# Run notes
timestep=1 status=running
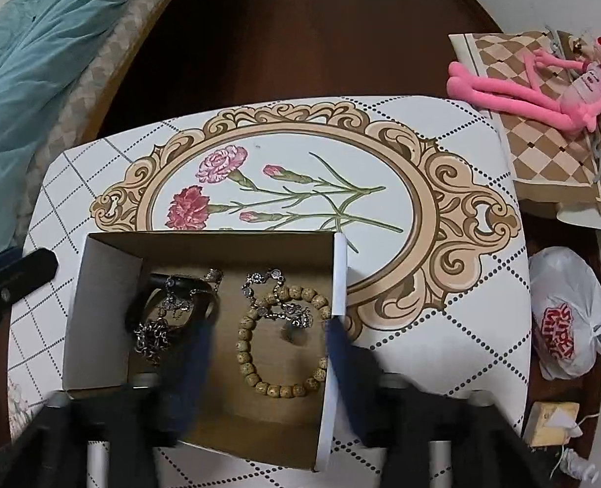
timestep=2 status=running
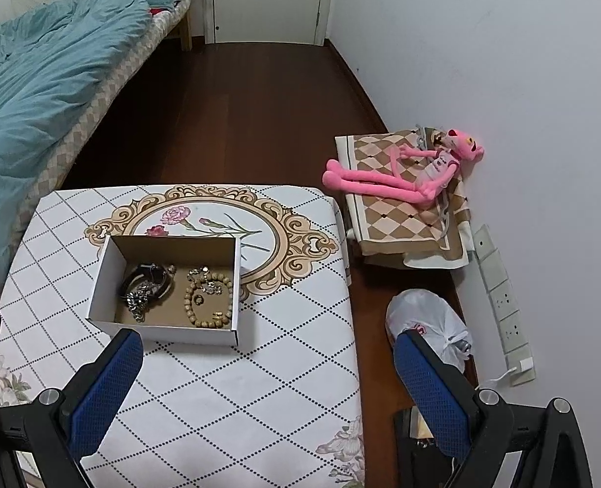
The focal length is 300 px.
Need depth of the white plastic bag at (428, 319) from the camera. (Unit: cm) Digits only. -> 76.6
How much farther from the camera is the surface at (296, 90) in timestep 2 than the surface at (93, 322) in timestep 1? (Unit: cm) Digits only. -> 145.1
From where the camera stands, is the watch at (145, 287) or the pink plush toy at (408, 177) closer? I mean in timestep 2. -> watch
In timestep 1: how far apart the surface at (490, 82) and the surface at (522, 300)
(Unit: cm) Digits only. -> 54.2
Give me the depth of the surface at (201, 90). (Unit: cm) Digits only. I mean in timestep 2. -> 153.2
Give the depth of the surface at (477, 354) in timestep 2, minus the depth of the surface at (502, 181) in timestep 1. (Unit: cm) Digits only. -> 54.9
